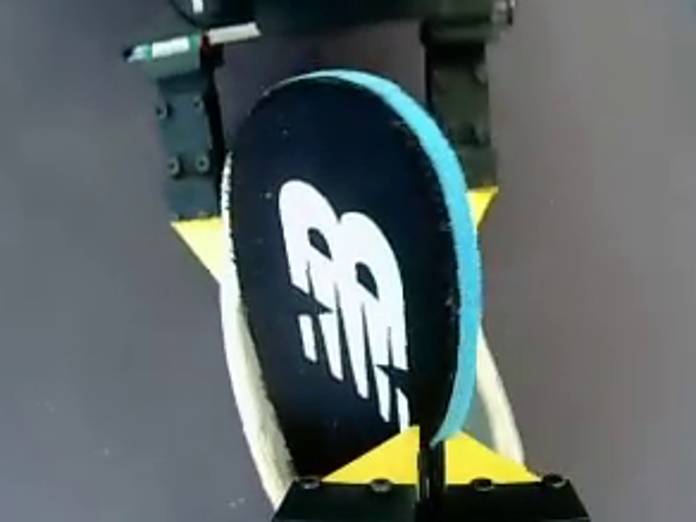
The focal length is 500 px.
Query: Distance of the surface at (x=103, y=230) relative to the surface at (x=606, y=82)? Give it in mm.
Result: 268
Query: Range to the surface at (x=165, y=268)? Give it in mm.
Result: 227
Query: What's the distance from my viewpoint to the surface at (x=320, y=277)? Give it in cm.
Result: 12.5
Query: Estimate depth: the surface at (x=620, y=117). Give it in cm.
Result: 22.7
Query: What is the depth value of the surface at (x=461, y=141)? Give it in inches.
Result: 6.3
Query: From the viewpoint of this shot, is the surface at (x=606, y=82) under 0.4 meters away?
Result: yes
